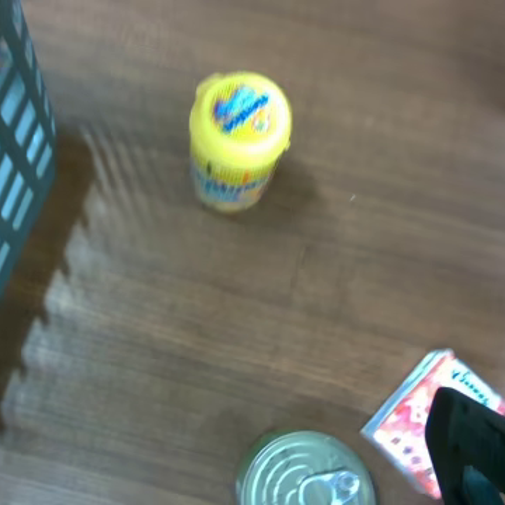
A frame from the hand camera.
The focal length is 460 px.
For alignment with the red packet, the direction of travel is right.
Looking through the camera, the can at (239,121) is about 25 centimetres away.
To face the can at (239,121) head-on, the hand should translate 2 centimetres to the right and 3 centimetres up.
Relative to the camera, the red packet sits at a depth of 27 centimetres.
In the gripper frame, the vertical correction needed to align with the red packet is 14 centimetres down.
